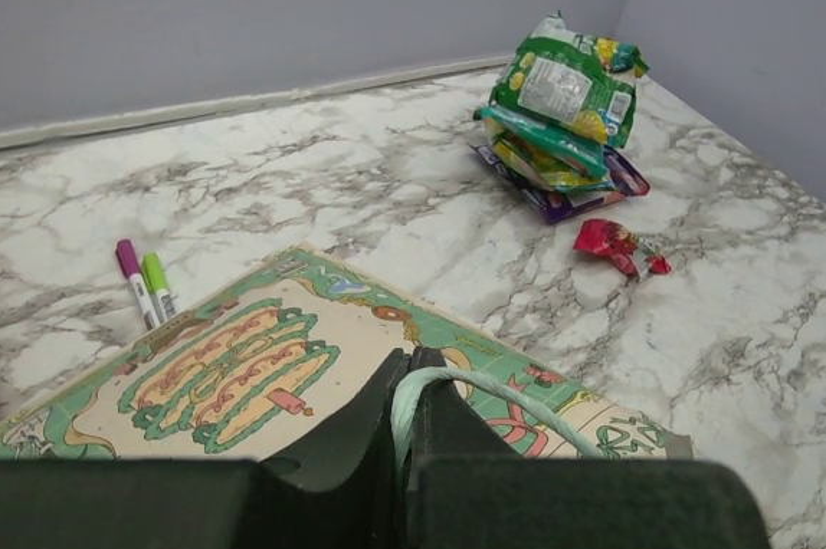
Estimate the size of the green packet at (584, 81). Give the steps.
Physical size ≈ 12.5 cm
Edges: (515, 55), (635, 100)
Size in pixels = sqrt((635 - 515)^2 + (100 - 55)^2) = 128 px
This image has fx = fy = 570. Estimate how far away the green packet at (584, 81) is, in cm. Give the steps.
Distance from the camera = focal length * physical size / size in pixels = 570 * 12.5 / 128 = 55.7 cm
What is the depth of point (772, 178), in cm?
73.4
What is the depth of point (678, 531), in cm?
3.1
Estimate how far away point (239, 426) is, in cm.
23.0
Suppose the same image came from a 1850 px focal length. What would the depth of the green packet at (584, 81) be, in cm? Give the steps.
Distance from the camera = focal length * physical size / size in pixels = 1850 * 12.5 / 128 = 180.7 cm
